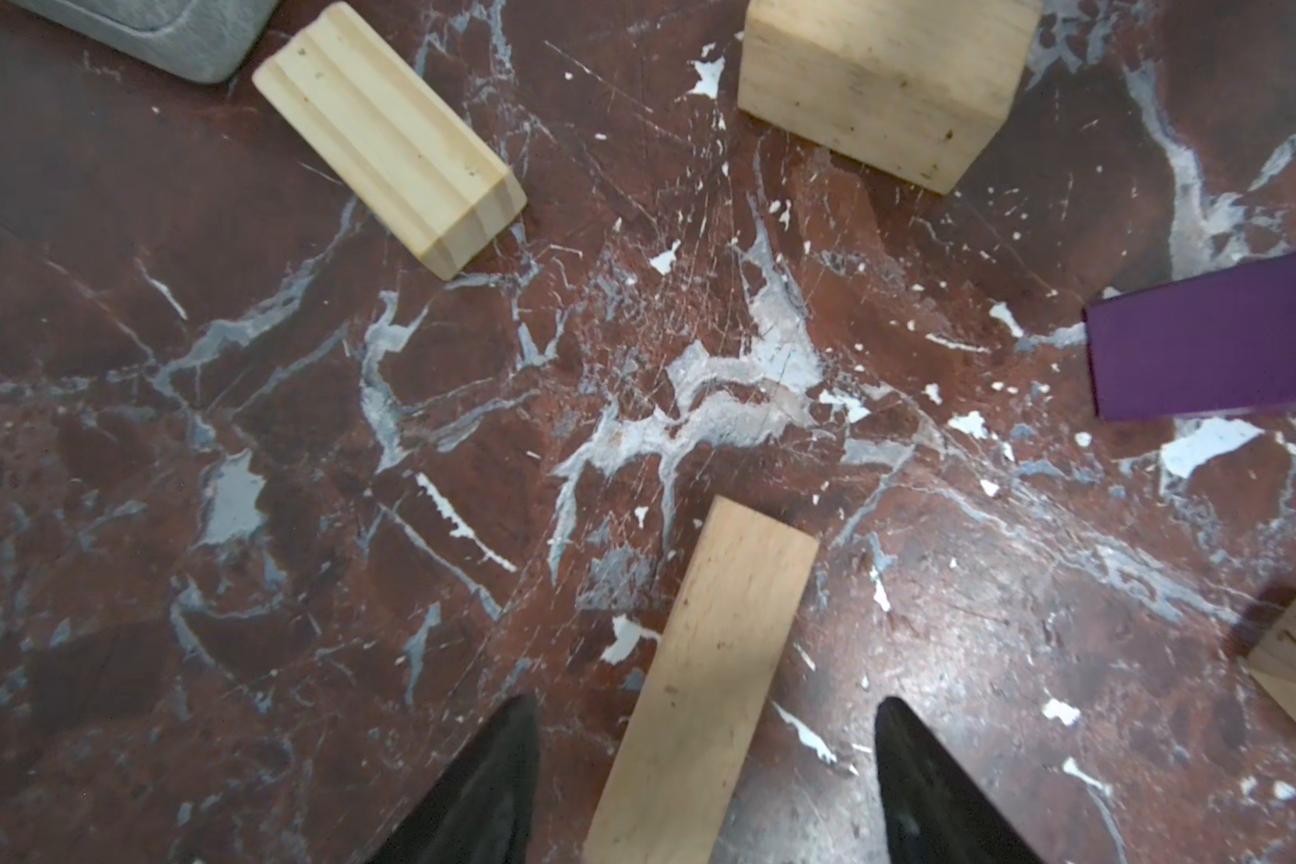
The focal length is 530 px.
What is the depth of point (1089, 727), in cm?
12.7
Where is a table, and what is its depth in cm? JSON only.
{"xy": [251, 492], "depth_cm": 12.8}
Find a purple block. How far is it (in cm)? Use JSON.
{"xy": [1211, 338], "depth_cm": 12.0}
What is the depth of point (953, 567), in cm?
13.0
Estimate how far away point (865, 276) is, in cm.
13.8
